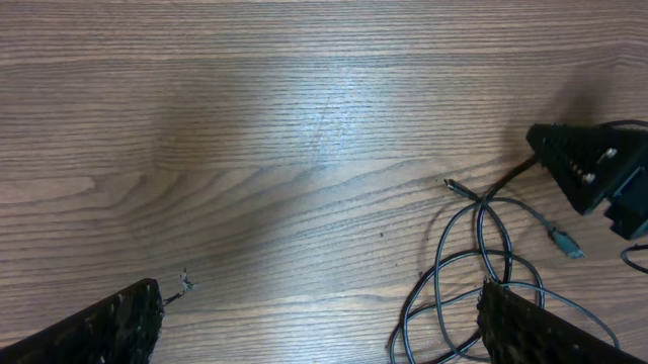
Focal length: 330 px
**Question:** Which way should I jog the tool to line it up with the plug located at (563,241), left or right?
**Answer:** right

**Question:** distance camera the plug located at (563,241)
In millimeters, please. Just the number.
**Answer:** 327

